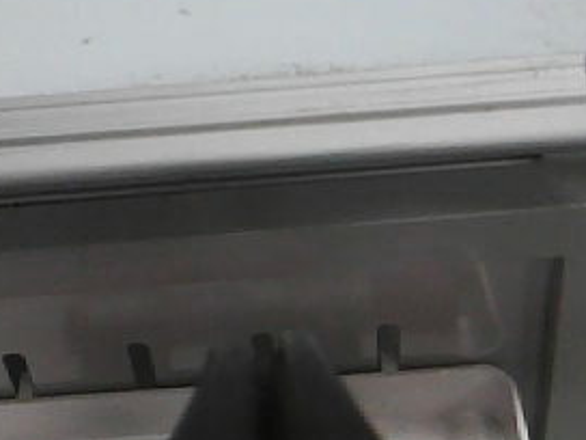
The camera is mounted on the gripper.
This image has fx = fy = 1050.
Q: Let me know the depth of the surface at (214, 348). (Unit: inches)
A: It's 13.7 in away.
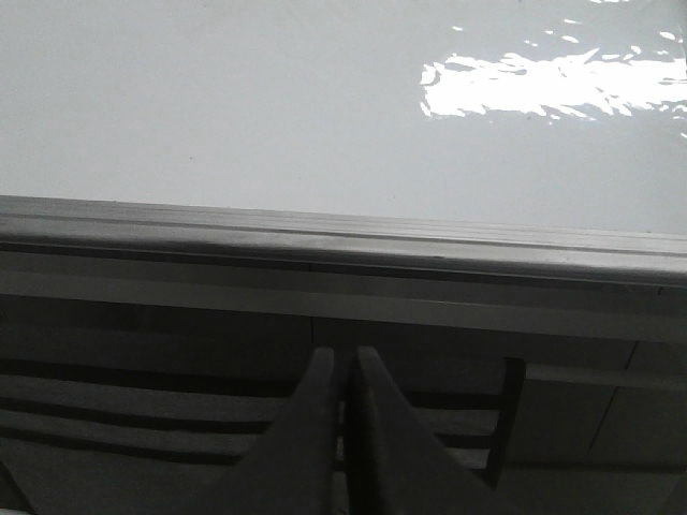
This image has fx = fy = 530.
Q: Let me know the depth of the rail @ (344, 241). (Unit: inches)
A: It's 9.1 in away.
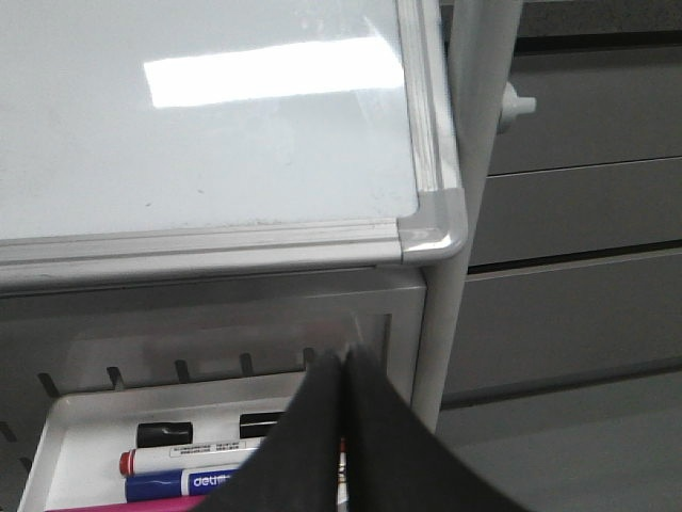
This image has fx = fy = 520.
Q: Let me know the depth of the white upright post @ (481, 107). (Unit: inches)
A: It's 9.5 in away.
